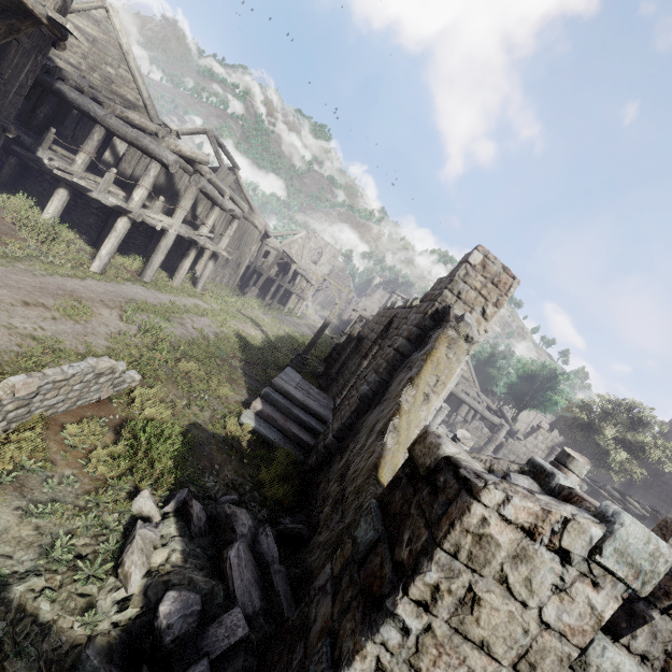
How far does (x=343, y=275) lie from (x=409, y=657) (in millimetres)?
78958

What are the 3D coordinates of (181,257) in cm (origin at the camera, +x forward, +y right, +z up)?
(1970, -892, 453)

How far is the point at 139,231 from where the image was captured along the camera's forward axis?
611 inches

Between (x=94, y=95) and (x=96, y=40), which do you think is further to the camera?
(x=96, y=40)

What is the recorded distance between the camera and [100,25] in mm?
14039

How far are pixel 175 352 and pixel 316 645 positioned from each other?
8.59 m

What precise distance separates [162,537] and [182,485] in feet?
4.11

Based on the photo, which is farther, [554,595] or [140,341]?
[140,341]

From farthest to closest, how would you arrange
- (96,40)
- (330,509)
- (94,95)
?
(96,40), (94,95), (330,509)

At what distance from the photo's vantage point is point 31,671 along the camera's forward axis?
3.18 metres

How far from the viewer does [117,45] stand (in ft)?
46.0

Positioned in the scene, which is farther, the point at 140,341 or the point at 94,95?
the point at 94,95

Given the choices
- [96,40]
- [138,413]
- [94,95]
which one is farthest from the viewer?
[96,40]

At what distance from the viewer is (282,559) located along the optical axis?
5610mm

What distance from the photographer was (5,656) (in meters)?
3.16

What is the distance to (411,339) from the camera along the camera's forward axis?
7922mm

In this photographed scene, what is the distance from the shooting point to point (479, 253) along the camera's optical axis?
304 inches

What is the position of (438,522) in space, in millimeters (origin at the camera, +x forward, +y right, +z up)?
(2604, 767, -1399)

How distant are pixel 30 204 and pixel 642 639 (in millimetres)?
20021

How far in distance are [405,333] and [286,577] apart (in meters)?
5.43

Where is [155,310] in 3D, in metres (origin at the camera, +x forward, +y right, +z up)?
(11.48, -6.06, 0.87)

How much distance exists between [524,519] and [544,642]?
3.13 feet

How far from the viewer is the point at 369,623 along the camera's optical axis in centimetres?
261
